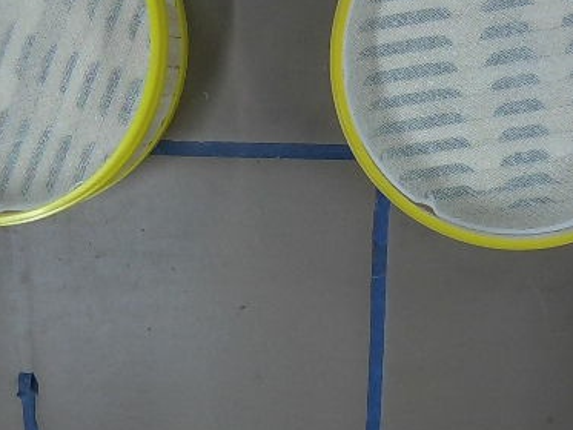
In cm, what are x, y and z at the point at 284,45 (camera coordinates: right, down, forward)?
(-0.1, -10.8, 45.7)

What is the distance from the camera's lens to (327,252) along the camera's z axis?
1.571 feet

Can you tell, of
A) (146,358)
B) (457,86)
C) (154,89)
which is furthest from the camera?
(146,358)

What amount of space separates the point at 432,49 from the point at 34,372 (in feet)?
1.139

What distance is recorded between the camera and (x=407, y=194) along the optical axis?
42.9 centimetres

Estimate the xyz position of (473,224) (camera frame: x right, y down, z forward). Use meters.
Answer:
(0.115, 0.006, 0.431)

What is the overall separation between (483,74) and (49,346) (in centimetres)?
34.3

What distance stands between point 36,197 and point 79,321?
0.097 meters

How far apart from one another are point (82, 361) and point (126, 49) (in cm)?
21.8

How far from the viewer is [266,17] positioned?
455 millimetres

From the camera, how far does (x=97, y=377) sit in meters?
0.508

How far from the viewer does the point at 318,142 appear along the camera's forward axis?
18.37 inches

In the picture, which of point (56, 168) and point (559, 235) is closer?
point (559, 235)

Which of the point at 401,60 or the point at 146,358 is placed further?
the point at 146,358

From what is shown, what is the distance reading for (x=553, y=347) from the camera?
0.476m

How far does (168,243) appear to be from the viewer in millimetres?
487

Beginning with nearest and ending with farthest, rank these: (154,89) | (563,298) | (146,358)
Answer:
(154,89) → (563,298) → (146,358)

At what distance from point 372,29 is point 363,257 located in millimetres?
149

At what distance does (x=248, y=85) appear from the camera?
46.3cm

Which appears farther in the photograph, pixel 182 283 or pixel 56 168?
pixel 182 283

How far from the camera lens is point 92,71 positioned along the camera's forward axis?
439 mm

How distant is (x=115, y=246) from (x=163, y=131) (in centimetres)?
8.8

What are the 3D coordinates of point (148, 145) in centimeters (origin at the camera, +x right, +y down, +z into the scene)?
(-8.4, -4.3, 44.4)
